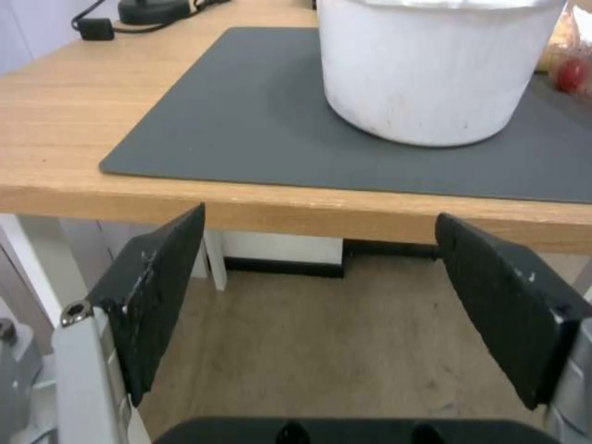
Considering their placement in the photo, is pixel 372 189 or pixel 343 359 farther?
pixel 343 359

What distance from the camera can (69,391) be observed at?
2.40 inches

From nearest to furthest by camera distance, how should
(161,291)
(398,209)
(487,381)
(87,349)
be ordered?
(87,349) < (161,291) < (398,209) < (487,381)

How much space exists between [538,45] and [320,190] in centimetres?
18.7

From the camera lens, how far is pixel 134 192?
246 millimetres

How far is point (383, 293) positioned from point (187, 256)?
1.125 meters

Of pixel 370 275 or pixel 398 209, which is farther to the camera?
pixel 370 275

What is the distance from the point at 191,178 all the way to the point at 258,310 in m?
0.913

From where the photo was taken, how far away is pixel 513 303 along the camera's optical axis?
0.277 ft

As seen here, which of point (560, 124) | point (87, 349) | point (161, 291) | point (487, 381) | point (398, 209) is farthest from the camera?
point (487, 381)

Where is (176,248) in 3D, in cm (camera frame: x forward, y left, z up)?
(10.4, 4.1, -0.7)

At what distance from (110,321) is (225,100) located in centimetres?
30.0

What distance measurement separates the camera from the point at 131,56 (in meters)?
0.474

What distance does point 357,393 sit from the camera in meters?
0.916

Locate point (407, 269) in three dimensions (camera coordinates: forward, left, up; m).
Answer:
(1.231, -0.463, -0.148)

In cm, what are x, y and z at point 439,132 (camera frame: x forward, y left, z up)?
(25.5, -12.3, 5.7)

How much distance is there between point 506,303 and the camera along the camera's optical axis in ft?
0.286

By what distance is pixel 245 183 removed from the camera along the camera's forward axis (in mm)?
248

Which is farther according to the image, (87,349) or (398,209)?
(398,209)

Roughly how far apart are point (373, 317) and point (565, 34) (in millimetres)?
851

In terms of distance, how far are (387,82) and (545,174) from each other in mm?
138

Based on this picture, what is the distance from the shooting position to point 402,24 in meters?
0.211

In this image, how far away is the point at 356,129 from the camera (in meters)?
0.295
